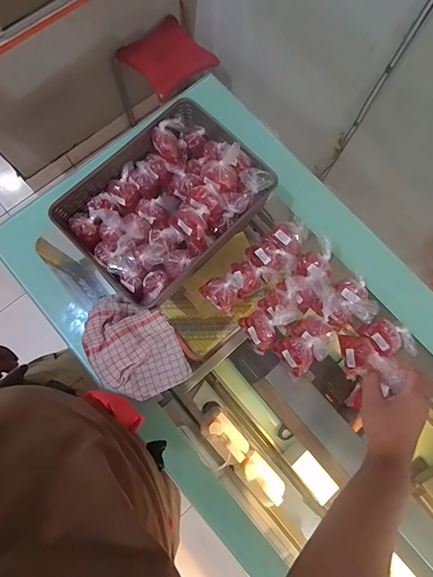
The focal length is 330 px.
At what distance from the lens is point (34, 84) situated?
47.00 inches

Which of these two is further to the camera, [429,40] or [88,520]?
[429,40]

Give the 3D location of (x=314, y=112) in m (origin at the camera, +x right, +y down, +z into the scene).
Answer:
(0.331, -0.597, 1.106)

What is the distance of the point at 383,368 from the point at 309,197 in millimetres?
642

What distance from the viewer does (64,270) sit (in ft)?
2.855

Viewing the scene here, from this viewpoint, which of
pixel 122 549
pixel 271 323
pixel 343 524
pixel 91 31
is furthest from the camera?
pixel 91 31

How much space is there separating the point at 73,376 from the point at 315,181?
2.830 ft

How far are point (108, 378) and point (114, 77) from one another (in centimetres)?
131.6

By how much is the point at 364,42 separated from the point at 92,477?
113.7 cm

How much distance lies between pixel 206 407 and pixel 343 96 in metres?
1.036

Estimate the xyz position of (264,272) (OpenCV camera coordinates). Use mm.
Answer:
(86, -29, 593)

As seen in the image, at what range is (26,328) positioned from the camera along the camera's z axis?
1437 millimetres

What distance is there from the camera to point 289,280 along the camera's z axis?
57.5cm

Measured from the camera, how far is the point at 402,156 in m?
1.031

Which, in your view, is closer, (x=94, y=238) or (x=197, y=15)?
(x=94, y=238)

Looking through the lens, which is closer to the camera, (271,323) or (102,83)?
(271,323)

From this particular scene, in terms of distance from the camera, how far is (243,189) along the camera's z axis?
24.13 inches

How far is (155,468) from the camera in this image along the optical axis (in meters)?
0.448

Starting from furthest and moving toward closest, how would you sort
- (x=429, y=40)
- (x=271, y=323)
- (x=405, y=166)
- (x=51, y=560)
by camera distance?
(x=405, y=166) → (x=429, y=40) → (x=271, y=323) → (x=51, y=560)

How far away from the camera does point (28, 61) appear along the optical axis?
1104 millimetres

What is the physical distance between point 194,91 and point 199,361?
24.83 inches

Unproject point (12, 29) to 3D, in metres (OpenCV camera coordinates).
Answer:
(-0.563, -0.715, 0.901)

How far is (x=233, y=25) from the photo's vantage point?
1.310m
